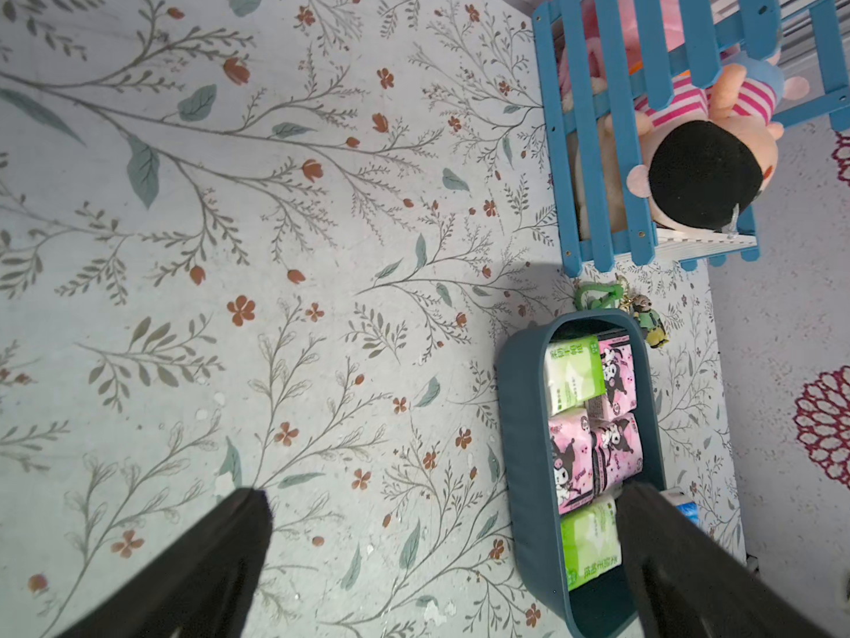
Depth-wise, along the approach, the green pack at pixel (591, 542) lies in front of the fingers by 13.7 centimeters.
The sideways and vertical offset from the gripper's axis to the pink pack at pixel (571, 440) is 9.9 centimeters right and 16.7 centimeters down.
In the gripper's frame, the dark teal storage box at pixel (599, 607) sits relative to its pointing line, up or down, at 29.9 centimeters down.
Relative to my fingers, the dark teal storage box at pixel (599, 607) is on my right.
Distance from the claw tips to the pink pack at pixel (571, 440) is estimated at 26.0 centimeters.
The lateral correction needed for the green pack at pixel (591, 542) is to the right.
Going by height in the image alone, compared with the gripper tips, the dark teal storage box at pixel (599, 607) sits lower.
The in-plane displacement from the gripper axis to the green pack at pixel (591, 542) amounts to 11.5 centimeters right and 23.7 centimeters down.
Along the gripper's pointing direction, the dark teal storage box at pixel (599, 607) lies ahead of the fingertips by 12.2 centimeters.
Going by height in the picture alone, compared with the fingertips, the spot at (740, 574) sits lower.
